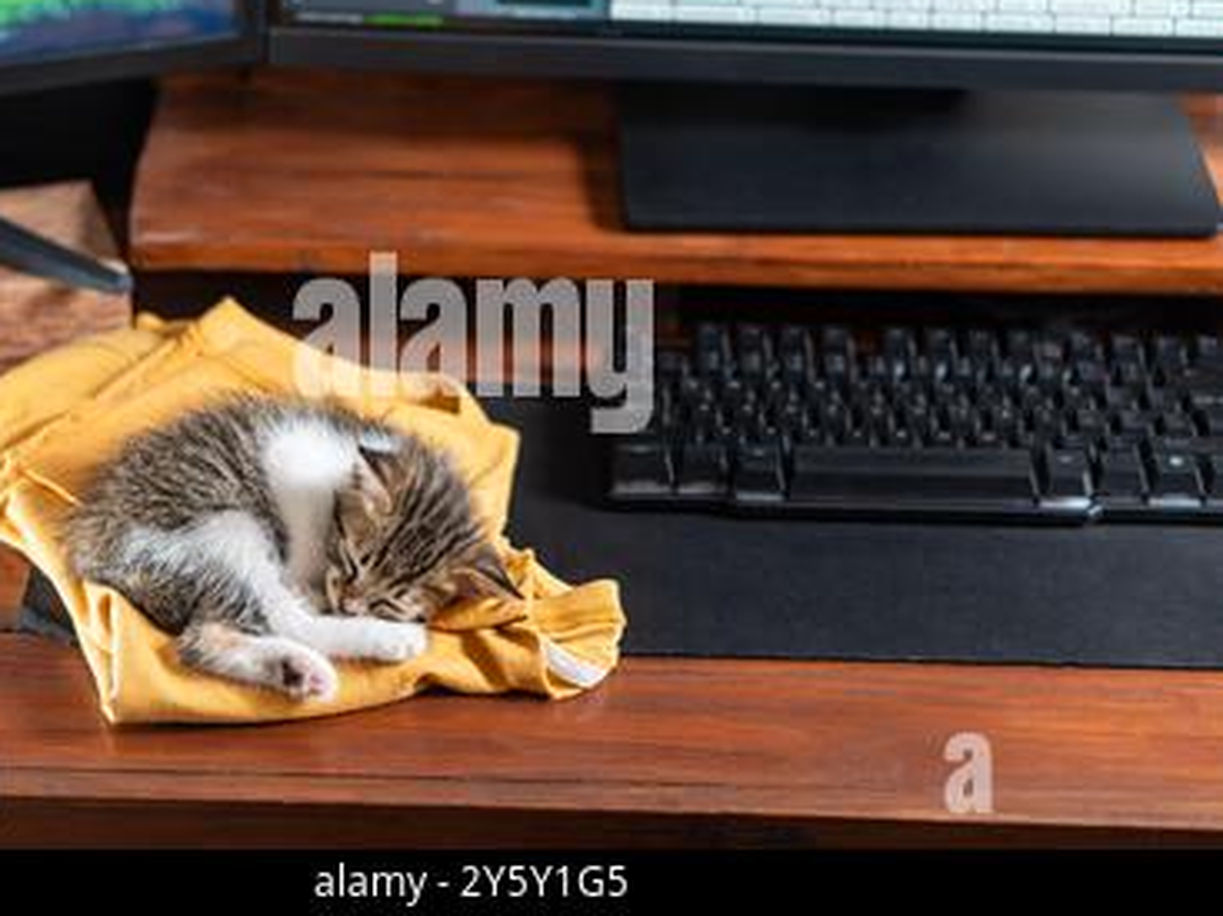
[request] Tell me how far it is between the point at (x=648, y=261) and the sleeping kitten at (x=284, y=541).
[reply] Roughly 1.0 feet in a straight line.
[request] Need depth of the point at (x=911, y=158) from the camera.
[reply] Roughly 6.4 feet.
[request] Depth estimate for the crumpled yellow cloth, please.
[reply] 5.9 feet.
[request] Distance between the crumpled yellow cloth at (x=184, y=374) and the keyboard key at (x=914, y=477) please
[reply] Looks like 1.2 feet.
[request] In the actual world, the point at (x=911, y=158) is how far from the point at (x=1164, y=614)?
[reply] Just about 1.2 feet.
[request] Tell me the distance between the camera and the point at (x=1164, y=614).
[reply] Maybe 5.6 feet.
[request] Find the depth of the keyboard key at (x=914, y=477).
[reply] It's roughly 5.8 feet from the lens.
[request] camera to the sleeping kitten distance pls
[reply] The camera is 5.5 feet from the sleeping kitten.
